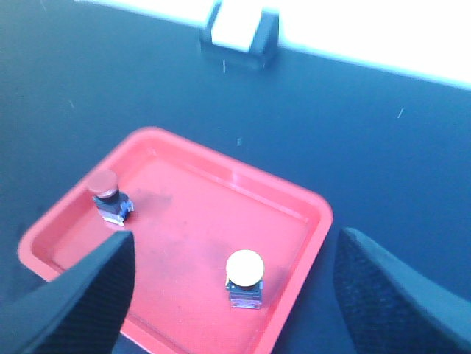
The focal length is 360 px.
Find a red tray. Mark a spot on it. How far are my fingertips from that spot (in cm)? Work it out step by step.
Where the fingertips would meet: pixel (235, 256), depth: about 12.0 cm
Red tray: pixel (204, 206), depth: about 51.8 cm
Ahead = object depth - fingertip depth = 51.8 - 12.0 = 39.8 cm
Right of the fingertips: about -4.3 cm
Down from the fingertips: about 2.8 cm
Total distance = sqrt(ahead^2 + right^2 + down^2) = sqrt(39.8^2 + (-4.3)^2 + 2.8^2) = 40.1 cm
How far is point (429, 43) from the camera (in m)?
0.67
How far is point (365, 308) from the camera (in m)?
0.10
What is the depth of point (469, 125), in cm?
61.8
